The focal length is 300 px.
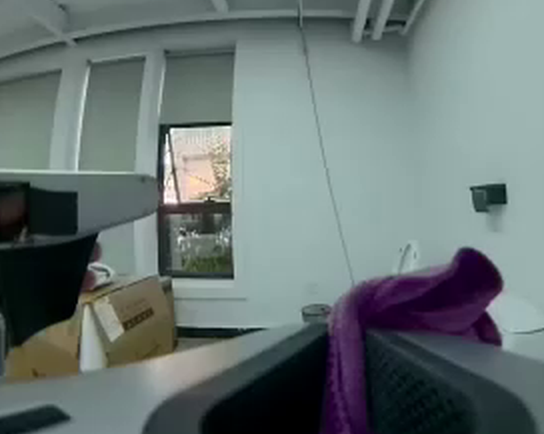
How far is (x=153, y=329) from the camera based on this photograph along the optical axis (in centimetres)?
164.5

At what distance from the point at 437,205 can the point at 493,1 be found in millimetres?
1391

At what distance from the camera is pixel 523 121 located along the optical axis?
3.137ft

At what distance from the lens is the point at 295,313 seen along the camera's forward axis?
247.1 cm

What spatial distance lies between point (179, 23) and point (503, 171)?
116.89 inches

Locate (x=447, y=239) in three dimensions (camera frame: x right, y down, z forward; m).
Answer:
(1.166, 0.177, 1.821)

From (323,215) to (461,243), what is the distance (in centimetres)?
110.5

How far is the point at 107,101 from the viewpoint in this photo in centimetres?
281.8

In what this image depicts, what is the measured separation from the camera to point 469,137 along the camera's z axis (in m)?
1.43

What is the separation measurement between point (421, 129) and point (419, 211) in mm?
686

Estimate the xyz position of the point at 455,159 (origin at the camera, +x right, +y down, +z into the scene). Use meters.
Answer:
(1.133, -0.346, 1.627)

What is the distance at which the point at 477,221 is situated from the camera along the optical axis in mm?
1423

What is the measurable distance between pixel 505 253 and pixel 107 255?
9.885 ft

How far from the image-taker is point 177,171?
9.353 ft

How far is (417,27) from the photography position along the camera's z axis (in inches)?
77.66

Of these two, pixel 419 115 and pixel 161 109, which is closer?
pixel 419 115

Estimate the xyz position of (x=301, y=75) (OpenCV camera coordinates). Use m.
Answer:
(0.217, -1.222, 2.423)

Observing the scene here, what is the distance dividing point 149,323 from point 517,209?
6.279 ft

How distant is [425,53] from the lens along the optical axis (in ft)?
6.18

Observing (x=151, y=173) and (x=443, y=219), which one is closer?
(x=443, y=219)

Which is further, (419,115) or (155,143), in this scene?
(155,143)
